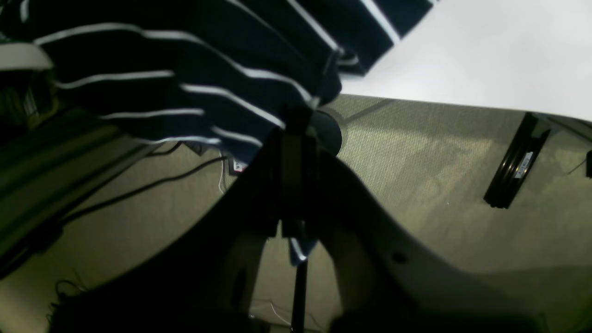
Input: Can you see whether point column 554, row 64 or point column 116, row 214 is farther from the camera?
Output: Probably point column 116, row 214.
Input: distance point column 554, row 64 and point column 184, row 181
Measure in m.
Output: Looks like 1.183 meters.
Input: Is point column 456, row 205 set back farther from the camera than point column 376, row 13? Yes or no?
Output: yes
